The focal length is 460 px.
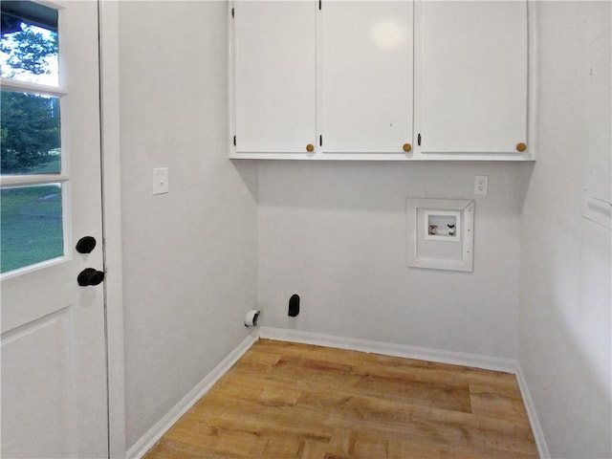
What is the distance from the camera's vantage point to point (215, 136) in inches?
95.0

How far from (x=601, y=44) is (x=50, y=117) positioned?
1.63 metres

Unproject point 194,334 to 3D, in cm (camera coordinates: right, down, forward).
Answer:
(-56, 53, 230)

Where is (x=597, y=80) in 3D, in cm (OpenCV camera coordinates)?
(83, -42, 130)

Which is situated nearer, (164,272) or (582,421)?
(582,421)

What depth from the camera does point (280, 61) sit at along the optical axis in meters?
2.45

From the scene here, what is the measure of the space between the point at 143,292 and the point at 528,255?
185cm

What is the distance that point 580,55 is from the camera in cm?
145

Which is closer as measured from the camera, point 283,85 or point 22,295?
point 22,295

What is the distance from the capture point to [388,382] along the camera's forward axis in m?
2.49

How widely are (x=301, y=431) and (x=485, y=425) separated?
845 millimetres

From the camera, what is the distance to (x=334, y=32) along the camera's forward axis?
2352 mm

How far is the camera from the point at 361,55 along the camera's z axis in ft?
7.63

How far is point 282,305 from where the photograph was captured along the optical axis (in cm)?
302

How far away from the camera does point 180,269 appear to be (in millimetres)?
2146

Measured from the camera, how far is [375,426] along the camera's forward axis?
82.4 inches

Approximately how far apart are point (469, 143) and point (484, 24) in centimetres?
55

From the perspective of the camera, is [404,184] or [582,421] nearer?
[582,421]

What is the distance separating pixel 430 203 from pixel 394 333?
2.73 feet

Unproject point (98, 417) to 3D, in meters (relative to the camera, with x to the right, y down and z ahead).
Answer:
(-0.76, 0.68, 1.66)

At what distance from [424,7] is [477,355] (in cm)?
192

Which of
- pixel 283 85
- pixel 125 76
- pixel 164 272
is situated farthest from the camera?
pixel 283 85

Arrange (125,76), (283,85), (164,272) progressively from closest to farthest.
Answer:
1. (125,76)
2. (164,272)
3. (283,85)
